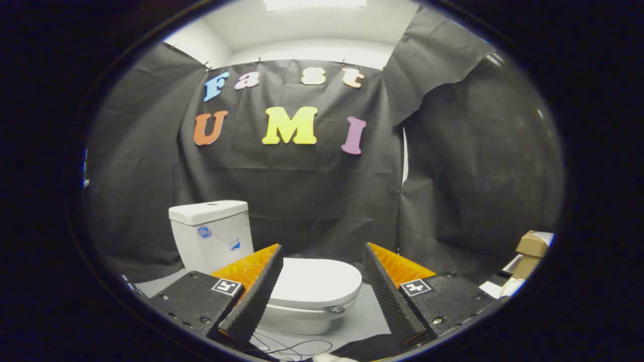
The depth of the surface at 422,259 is 76 cm.
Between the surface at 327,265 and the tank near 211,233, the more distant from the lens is the surface at 327,265.
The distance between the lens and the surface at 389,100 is 109 cm.
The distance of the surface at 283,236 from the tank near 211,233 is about 83 cm.
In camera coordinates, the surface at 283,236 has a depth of 115 cm.
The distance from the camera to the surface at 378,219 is 116 cm.
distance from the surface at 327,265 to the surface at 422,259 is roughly 62 cm
